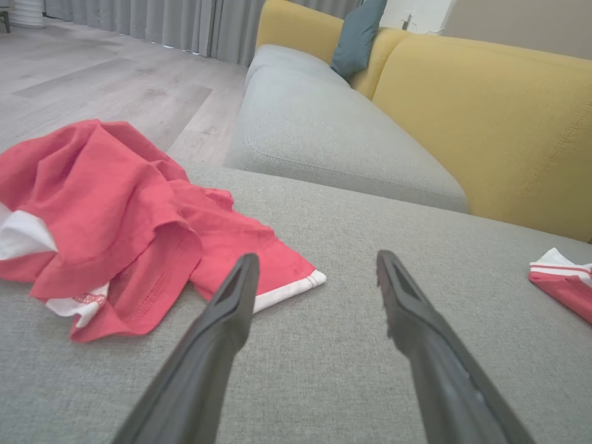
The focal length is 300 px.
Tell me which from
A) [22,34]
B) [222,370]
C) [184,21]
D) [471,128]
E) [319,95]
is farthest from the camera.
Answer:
[184,21]

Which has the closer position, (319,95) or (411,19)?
(319,95)

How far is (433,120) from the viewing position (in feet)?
3.182

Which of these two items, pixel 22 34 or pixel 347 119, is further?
pixel 22 34

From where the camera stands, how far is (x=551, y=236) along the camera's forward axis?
1.672 feet

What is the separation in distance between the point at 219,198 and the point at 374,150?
48.3 cm

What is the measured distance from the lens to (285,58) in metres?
1.779

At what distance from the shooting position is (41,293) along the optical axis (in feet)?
0.550

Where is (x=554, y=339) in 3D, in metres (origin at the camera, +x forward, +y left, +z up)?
(0.251, -0.239, -0.108)

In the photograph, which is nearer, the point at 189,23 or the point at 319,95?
the point at 319,95

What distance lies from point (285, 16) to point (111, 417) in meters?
2.887

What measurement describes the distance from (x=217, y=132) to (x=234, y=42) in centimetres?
225.5

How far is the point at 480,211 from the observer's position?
70.3 centimetres

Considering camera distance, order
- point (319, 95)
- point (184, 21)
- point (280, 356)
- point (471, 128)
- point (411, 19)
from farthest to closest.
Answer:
point (184, 21)
point (411, 19)
point (319, 95)
point (471, 128)
point (280, 356)

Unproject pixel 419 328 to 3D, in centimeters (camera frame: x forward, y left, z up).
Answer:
(7.1, -3.0, -2.6)

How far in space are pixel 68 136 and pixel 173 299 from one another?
14.1cm

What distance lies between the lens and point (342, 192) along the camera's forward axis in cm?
44.0

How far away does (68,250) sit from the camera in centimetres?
17.3

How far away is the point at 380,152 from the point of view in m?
0.683

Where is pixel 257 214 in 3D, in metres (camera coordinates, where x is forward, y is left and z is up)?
(0.317, 0.039, 0.008)

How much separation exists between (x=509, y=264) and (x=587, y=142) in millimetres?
417

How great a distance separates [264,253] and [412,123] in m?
1.035

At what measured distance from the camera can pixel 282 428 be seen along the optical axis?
0.157 m
